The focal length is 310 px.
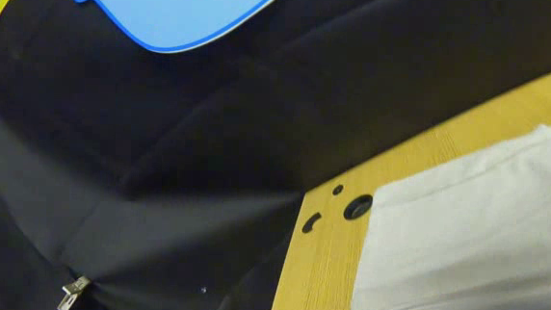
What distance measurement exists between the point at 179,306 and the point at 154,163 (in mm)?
328

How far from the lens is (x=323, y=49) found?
38.3 centimetres

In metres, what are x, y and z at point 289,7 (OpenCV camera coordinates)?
(0.001, -0.207, 0.345)

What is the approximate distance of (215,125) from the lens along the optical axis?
485 millimetres

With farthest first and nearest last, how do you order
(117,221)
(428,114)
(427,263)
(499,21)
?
(117,221)
(428,114)
(499,21)
(427,263)

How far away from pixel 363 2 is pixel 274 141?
0.909ft

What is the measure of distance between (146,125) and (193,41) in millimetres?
178

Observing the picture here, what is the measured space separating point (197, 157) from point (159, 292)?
12.60 inches

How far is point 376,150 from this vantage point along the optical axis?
51.4 centimetres

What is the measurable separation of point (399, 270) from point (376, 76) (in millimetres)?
294

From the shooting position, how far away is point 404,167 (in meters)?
0.44

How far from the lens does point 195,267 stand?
58.7cm

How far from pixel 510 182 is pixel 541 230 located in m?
0.08

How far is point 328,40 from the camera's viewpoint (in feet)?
1.23

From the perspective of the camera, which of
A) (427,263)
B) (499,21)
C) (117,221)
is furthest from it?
(117,221)

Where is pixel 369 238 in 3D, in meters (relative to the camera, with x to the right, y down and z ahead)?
(0.107, 0.111, 0.335)

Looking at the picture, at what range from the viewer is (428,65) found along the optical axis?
1.246 feet

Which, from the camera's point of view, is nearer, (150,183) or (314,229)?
(314,229)

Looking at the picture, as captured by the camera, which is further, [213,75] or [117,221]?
[117,221]

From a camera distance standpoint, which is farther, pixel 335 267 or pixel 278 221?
pixel 278 221

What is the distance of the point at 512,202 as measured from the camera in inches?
8.41

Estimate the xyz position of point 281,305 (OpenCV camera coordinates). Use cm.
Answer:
(-0.4, 22.3, 36.6)

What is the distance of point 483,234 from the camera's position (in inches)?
8.45
